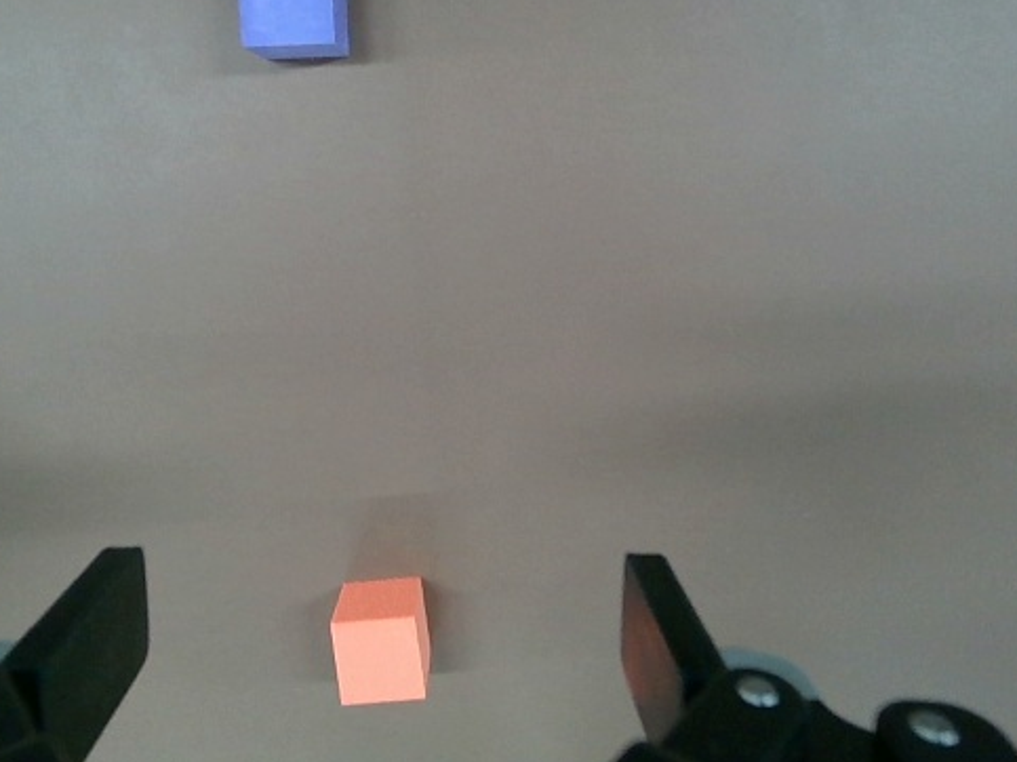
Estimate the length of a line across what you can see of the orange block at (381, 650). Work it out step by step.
True span ≈ 8.5 cm
Edges: (376, 579), (385, 702)
Span in pixels = √((385 − 376)² + (702 − 579)²) = 123 px
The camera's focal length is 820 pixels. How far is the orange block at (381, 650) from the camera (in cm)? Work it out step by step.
Distance from the camera = focal length × true span ÷ span in pixels = 820 × 8.5 ÷ 123 = 56.7 cm
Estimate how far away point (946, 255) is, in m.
0.579
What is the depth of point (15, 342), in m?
0.605
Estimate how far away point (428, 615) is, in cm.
62.6
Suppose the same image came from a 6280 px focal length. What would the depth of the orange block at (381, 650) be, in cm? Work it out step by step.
Distance from the camera = focal length × true span ÷ span in pixels = 6280 × 8.5 ÷ 123 = 434.0 cm
